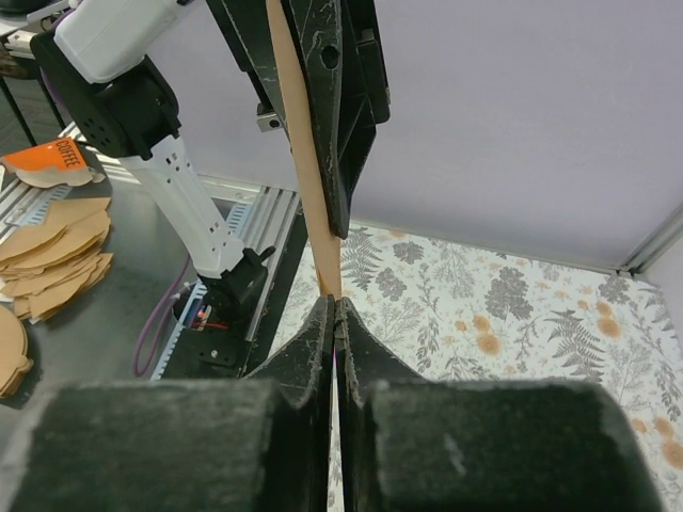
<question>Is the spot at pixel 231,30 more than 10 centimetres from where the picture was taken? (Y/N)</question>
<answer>Y</answer>
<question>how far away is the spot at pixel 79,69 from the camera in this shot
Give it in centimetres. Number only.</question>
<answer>38.4</answer>
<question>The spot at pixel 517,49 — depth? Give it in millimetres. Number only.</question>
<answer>608</answer>
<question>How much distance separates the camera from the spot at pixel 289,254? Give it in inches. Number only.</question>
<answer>31.8</answer>
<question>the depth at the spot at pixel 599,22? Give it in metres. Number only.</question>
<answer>0.565</answer>
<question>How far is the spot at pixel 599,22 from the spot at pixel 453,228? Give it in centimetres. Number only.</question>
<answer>44.0</answer>
